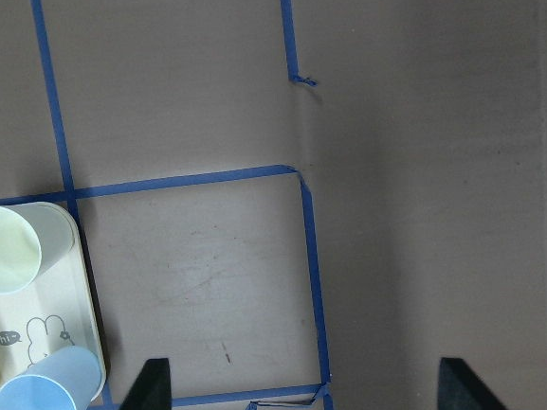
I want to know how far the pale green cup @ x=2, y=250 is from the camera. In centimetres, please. 45.6
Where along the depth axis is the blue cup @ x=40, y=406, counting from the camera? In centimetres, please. 44.4
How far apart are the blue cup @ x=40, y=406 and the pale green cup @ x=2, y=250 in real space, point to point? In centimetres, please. 16.5
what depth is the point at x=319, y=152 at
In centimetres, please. 44.1
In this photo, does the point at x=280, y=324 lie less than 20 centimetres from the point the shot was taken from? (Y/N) N
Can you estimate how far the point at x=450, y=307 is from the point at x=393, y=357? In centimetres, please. 8.0
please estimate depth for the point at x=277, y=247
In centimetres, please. 45.5
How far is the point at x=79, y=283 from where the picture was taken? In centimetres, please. 46.5
